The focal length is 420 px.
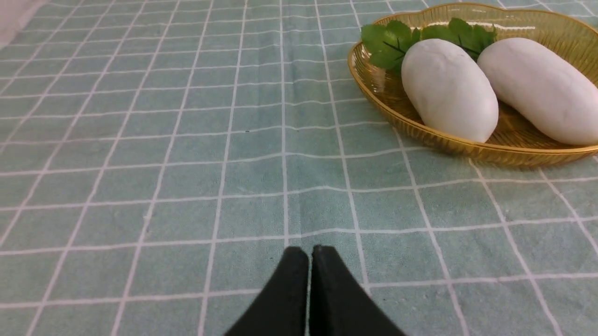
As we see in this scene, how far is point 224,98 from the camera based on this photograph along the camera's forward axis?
1.294 feet

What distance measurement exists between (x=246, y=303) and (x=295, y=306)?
0.527ft

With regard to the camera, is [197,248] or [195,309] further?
[197,248]

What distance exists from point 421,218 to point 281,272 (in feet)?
0.650

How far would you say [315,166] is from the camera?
0.318m

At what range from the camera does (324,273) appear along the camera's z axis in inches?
3.84

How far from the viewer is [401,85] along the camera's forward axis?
39.5 cm

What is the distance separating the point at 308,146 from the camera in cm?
33.6

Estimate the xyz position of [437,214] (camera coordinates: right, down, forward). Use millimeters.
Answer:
(90, 28, 280)

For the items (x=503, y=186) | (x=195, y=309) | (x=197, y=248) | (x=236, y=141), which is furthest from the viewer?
(x=236, y=141)

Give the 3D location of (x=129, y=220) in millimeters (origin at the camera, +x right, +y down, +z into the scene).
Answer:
(-115, 31, 284)

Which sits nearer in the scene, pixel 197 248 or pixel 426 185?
pixel 197 248

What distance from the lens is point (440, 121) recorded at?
30.0cm

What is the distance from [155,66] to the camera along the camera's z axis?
17.47 inches

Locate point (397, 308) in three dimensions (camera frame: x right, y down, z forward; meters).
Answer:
(0.053, 0.074, 0.231)

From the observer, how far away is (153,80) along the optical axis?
1.381 feet

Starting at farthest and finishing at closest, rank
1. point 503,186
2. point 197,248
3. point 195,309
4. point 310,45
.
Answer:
point 310,45, point 503,186, point 197,248, point 195,309

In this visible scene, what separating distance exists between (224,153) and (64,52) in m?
0.275

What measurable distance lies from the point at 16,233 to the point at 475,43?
1.291 feet

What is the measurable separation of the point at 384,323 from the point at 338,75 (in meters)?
0.362

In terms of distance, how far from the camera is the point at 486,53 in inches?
14.05

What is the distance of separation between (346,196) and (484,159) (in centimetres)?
10.2

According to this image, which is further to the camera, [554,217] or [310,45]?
[310,45]
